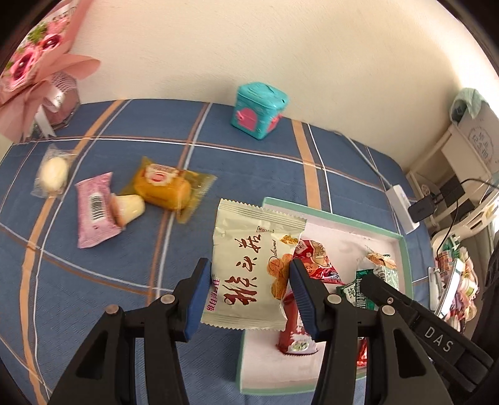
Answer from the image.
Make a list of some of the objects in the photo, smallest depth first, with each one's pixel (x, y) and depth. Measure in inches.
white rectangular tray: [263, 369], 6.4 in
red snack packet: [294, 340], 6.5 in
pink snack packet: [97, 224], 6.7 in
yellow wrapped cake: [169, 188], 7.9 in
green snack packet: [348, 291], 8.2 in
teal plastic box: [258, 108], 11.2 in
white power strip: [400, 203], 13.4 in

